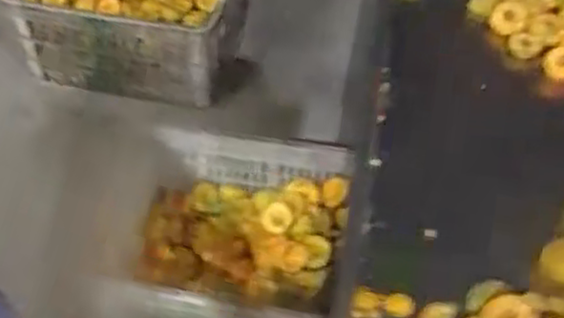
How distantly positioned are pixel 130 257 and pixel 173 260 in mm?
106

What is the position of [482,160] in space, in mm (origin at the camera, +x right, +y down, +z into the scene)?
(407, 3, 1446)

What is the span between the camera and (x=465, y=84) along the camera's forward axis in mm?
1405

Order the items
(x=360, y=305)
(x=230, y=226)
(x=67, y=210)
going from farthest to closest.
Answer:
(x=67, y=210)
(x=230, y=226)
(x=360, y=305)

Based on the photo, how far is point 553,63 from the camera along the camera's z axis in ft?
4.14

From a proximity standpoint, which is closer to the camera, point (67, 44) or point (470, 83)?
point (470, 83)

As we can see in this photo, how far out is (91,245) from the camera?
57.54 inches

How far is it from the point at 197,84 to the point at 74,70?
308mm

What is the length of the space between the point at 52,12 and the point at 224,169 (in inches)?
22.72

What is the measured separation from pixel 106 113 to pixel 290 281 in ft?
2.16

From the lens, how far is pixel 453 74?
1414 millimetres

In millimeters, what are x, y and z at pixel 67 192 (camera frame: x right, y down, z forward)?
(-489, 77, 1543)

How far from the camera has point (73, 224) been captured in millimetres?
1503

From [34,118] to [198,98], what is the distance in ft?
1.58

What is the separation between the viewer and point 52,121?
5.860ft

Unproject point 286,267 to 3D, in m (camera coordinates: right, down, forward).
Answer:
(0.007, 0.192, 1.234)

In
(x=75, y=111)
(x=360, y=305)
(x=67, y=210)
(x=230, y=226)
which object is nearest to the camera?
(x=360, y=305)

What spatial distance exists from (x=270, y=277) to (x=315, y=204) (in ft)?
0.54

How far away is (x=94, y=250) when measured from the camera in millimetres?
1452

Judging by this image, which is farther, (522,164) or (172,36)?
(172,36)

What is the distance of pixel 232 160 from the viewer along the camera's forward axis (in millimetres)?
1363

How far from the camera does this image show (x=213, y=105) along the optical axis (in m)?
1.66
